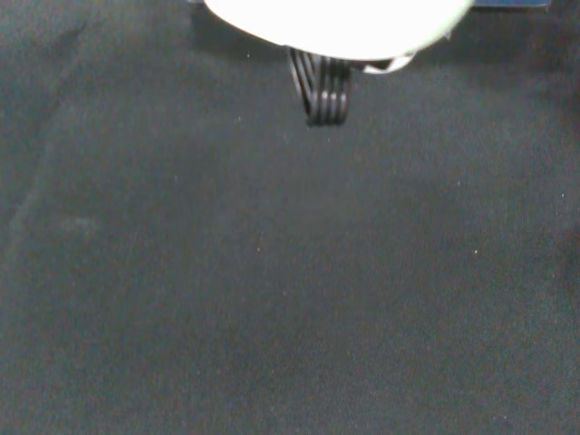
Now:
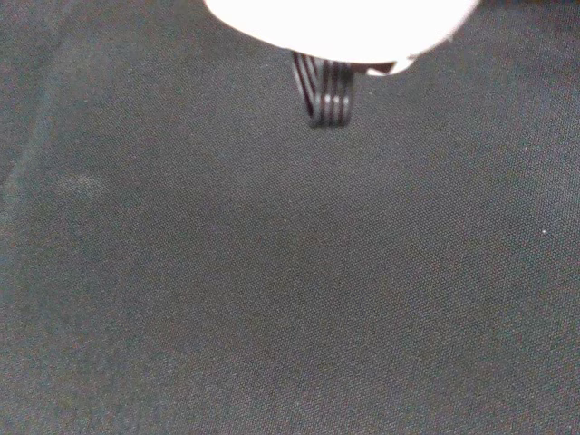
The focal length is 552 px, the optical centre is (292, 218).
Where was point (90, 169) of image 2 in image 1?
[86, 210]
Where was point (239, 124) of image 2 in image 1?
[217, 169]
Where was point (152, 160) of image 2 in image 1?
[142, 202]
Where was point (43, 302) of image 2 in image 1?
[45, 329]
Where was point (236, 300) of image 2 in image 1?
[217, 320]
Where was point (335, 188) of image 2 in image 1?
[301, 221]
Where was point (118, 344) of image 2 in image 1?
[113, 363]
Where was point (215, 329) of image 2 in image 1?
[199, 346]
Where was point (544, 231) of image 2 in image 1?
[474, 252]
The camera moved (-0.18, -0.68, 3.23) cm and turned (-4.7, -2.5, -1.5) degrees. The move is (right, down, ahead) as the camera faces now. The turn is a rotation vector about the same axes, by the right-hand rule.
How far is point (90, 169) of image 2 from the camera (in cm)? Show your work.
In image 1: (86, 210)
Lens distortion: small
With the camera's turn undone = (86, 210) rotated by (4.7, 2.5, 1.5) degrees = (113, 160)
Parallax in x = 113 - 90 = 23 px
Pixels from centre = 113 - 292 = -179 px
Depth = (focal length * move right - pixels from centre * move ahead) / parallax = (552 * (-0.18) - (-179) * 3.23) / 23 = (-99.36 - (-578.17)) / 23 = 478.81 / 23 = 20.8 cm
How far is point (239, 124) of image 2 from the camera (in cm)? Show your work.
In image 1: (217, 169)
Lens distortion: small
With the camera's turn undone = (217, 169) rotated by (4.7, 2.5, 1.5) degrees = (243, 122)
Parallax in x = 243 - 239 = 4 px, too small to triangulate
Depth ≈ 20.5 cm
